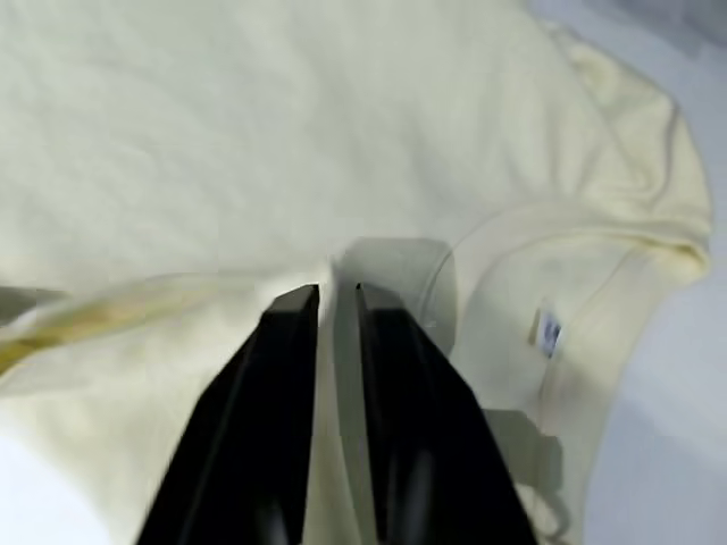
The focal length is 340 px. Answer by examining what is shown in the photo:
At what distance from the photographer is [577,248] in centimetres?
15.0

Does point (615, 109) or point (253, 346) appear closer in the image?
point (253, 346)

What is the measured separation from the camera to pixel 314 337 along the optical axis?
0.086 metres

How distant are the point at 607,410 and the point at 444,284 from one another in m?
0.086

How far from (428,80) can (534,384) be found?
151mm

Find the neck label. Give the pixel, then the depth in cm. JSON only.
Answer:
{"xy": [546, 333], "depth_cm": 13.6}

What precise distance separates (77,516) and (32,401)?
0.116 feet

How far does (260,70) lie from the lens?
0.160m

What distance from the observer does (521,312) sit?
0.137 metres

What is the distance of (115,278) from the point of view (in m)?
0.123

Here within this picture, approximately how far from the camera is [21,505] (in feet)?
0.319

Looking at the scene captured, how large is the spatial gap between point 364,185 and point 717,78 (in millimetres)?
250

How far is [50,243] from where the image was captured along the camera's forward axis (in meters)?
0.124

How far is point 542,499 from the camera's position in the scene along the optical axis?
0.123 meters

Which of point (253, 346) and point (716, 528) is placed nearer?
point (253, 346)

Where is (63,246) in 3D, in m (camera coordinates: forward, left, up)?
(0.124, 0.109, 0.015)

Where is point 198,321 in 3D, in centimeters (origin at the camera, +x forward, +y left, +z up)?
(10.9, 5.2, -1.1)
